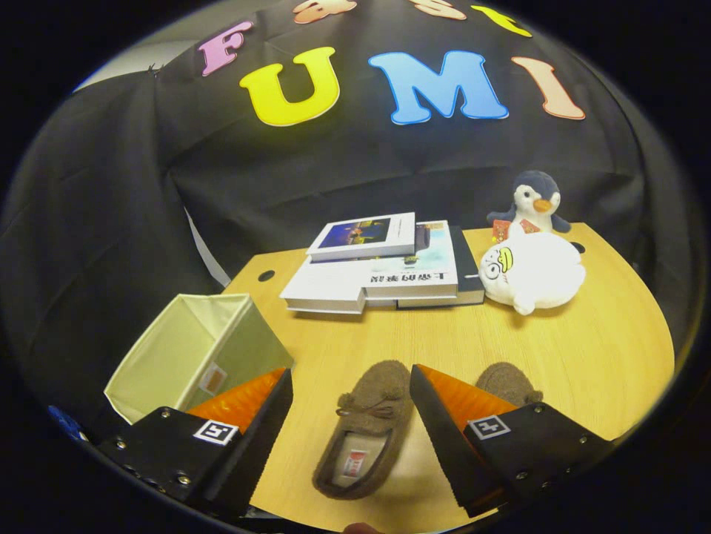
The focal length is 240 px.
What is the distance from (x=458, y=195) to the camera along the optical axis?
25.52 inches

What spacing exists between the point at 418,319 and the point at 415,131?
561 mm

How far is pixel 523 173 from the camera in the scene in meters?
0.364

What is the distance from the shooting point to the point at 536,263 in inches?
11.92

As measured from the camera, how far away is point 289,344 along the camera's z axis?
0.426 metres

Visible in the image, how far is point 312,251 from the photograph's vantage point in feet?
1.740

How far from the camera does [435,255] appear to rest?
1.437 feet

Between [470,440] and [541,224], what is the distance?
464mm

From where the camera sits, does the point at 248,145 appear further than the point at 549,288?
Yes

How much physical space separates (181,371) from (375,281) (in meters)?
0.419

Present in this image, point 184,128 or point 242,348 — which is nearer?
point 242,348

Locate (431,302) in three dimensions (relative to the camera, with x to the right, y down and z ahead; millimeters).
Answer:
(133, 71, 408)

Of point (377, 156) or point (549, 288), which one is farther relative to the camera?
point (377, 156)

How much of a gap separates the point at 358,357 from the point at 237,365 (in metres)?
0.189

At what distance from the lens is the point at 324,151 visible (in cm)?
65.2

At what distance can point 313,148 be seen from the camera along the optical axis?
0.650 meters

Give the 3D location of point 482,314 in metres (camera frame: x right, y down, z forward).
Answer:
(0.215, 0.090, 0.364)

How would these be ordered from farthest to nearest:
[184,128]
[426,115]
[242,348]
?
[184,128] > [426,115] > [242,348]

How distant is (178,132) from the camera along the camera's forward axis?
2.018ft

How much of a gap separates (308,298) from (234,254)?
2.277 ft

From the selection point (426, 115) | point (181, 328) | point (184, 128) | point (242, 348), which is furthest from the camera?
point (184, 128)

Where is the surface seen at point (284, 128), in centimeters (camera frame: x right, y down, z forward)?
(-21.7, -49.4, 61.5)

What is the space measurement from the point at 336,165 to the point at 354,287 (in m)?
0.470
